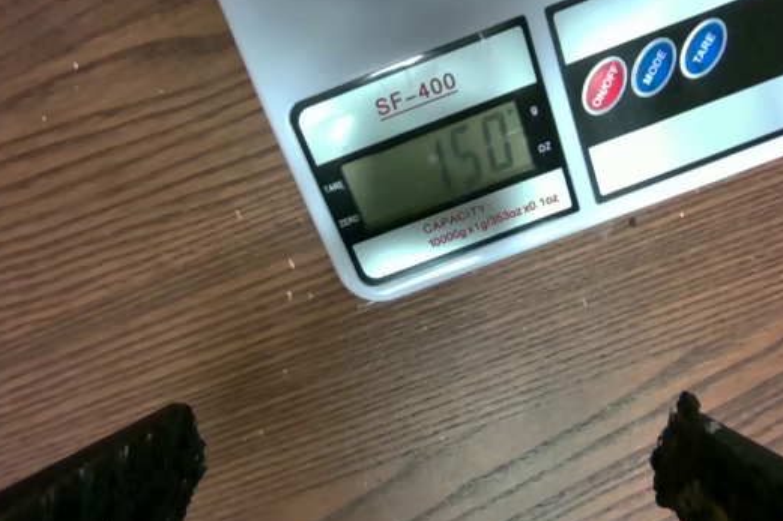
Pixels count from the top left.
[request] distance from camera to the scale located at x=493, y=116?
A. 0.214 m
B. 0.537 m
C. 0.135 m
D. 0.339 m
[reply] C
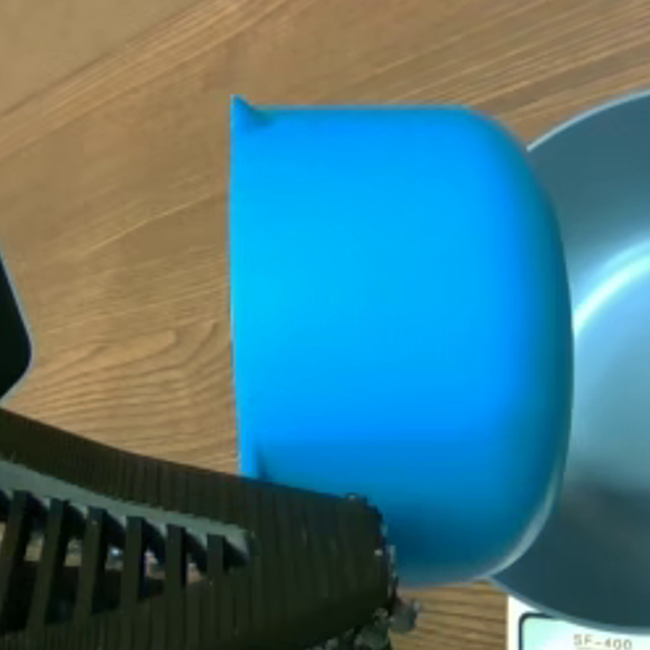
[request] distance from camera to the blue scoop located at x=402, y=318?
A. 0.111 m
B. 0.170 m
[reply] A
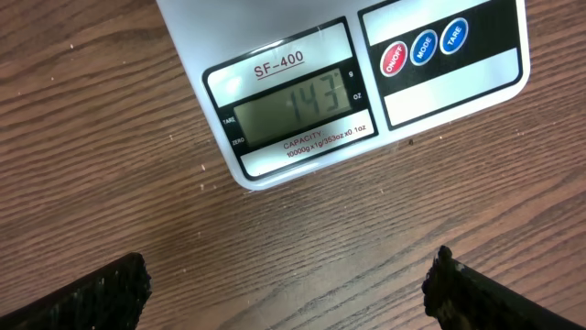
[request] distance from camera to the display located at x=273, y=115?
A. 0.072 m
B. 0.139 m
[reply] B
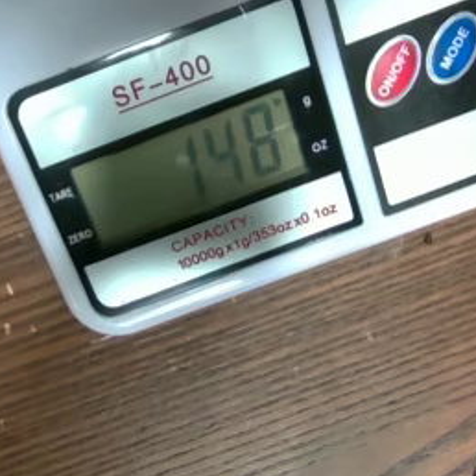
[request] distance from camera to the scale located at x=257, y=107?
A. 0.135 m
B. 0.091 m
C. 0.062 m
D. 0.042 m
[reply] A
